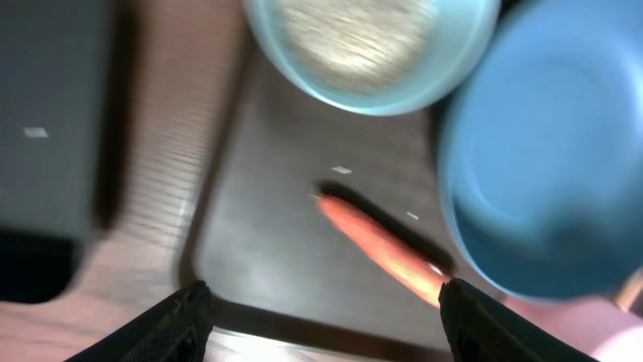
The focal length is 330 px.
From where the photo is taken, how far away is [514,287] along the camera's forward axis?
214 millimetres

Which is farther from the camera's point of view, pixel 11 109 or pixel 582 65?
pixel 582 65

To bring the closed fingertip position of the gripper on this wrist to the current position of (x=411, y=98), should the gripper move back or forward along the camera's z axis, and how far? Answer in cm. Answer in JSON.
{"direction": "forward", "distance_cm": 7.9}

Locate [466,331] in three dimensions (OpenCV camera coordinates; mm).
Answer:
(36, 38, 82)

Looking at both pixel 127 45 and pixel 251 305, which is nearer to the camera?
pixel 127 45

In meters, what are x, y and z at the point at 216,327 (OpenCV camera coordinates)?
(-0.078, 0.105, 0.235)

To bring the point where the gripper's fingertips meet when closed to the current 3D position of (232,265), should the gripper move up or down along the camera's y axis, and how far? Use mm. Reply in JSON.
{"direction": "down", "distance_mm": 25}

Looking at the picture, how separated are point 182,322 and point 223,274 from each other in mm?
156

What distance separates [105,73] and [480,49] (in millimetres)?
206

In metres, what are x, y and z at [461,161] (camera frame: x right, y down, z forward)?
(0.096, -0.014, 0.228)

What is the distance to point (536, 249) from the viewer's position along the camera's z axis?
0.248 metres

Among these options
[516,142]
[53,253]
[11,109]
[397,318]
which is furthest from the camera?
[397,318]

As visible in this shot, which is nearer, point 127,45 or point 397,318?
point 127,45

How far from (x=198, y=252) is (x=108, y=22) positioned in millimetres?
147

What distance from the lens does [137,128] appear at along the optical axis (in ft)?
0.648

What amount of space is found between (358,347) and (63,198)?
0.232 metres

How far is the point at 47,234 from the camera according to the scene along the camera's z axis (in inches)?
8.00

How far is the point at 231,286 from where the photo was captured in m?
0.230

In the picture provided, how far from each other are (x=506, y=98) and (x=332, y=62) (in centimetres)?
12.9

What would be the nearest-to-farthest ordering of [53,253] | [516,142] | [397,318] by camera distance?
[53,253]
[516,142]
[397,318]

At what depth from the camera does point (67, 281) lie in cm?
18.8

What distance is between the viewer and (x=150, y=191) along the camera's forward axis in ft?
0.684

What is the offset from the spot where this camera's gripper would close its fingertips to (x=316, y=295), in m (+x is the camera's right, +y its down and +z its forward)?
(-0.005, 0.051, 0.147)

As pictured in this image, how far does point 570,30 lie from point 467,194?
4.85 inches

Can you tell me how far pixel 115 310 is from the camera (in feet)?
0.740

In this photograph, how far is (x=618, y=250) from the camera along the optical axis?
23.2 cm

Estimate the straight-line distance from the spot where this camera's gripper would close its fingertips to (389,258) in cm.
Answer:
13.3
